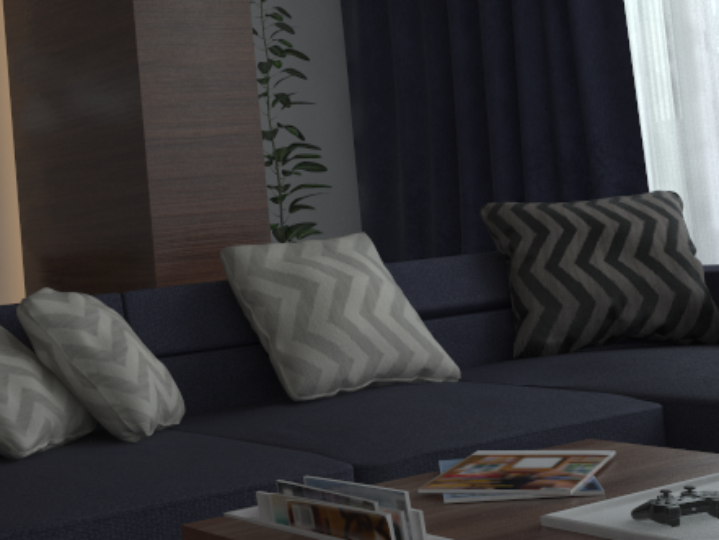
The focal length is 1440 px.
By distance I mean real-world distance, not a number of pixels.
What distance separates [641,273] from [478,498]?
2.11 meters

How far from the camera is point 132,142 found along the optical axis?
465 cm

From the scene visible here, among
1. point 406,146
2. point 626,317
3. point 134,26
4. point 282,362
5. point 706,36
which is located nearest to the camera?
point 282,362

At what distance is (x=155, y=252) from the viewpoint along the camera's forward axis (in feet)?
15.1

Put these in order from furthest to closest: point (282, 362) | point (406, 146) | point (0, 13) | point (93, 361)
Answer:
point (406, 146)
point (0, 13)
point (282, 362)
point (93, 361)

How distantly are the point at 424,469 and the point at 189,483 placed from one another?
0.49 metres

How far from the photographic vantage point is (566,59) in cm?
537

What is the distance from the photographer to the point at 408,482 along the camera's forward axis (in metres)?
2.26

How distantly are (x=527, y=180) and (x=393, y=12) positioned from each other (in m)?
1.03

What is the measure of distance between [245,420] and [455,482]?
1190mm

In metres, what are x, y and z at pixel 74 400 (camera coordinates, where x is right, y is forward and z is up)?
(-0.60, 3.05, -0.28)

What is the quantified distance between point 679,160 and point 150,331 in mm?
2350

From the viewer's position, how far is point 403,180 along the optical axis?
610cm

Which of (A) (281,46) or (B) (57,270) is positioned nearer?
(B) (57,270)

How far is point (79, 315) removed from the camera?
120 inches

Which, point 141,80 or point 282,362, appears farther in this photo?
point 141,80

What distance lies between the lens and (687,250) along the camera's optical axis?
13.6 ft

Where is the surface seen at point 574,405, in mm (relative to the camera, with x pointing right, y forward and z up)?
(454, 3196, -284)

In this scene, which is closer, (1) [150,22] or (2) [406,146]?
(1) [150,22]

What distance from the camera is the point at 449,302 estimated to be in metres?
4.05

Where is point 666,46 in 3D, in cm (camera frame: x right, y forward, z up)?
(106, 511, 78)

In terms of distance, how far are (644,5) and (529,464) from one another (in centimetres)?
318

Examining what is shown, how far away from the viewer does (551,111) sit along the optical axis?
5.42 m
